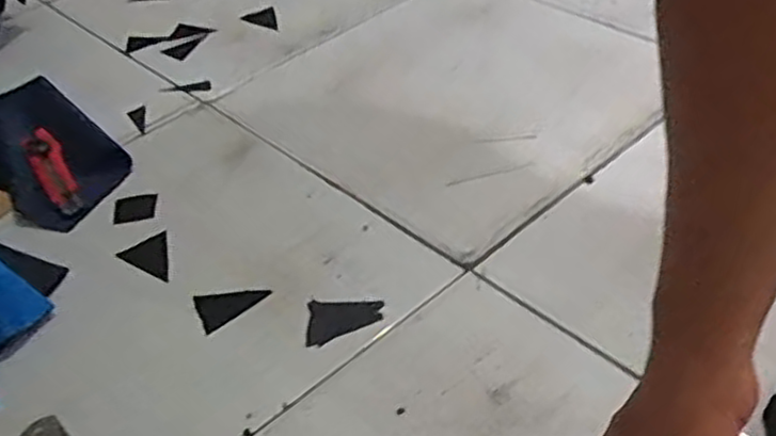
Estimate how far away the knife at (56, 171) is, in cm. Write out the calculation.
Opposite edges: (34, 129), (72, 215)
Real size across the view ≈ 9.0 cm
Apparent size = √((72 - 34)² + (215 - 129)²) = 94 px
Focal length ≈ 760 px
Depth = focal length × real size / apparent size = 760 × 9.0 / 94 = 72.8 cm
